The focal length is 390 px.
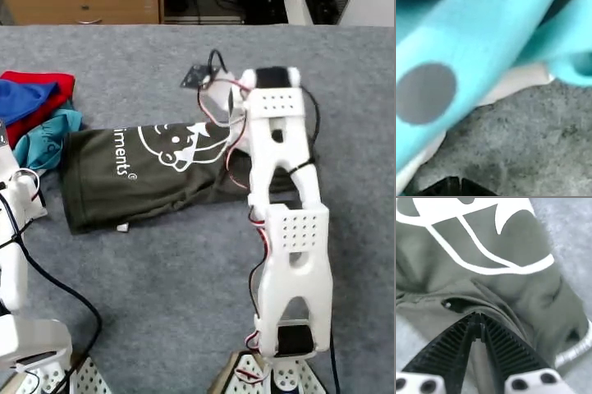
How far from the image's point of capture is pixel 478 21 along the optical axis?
0.063 metres

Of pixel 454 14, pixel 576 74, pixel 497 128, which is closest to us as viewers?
pixel 454 14

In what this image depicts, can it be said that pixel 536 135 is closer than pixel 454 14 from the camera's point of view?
No

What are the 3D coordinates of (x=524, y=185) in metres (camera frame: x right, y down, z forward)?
(0.010, 0.029, 0.130)

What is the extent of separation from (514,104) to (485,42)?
67mm

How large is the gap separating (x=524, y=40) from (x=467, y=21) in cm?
1.1

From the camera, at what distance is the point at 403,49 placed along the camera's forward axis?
0.063m

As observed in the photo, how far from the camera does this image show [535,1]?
6.5cm

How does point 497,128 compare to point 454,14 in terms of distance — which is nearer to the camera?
point 454,14

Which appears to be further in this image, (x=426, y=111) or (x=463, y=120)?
(x=463, y=120)

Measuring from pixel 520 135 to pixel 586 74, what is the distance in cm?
4.2

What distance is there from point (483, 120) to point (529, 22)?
6.6 centimetres

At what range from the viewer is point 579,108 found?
130 millimetres

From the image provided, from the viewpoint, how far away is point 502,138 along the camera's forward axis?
5.08 inches

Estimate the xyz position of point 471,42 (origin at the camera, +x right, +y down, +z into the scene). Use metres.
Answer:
(-0.004, -0.009, 0.063)

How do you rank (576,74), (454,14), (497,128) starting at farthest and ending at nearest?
(497,128) > (576,74) > (454,14)

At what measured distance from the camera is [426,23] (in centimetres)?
6.3

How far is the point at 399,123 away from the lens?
63 millimetres

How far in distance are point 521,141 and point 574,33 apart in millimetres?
56

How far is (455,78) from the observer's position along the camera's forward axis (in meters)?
0.063

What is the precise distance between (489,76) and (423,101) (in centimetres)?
1.2

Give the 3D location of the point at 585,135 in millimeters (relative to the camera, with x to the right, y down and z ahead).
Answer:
(30, 12, 130)

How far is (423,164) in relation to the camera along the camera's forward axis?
5.03 inches
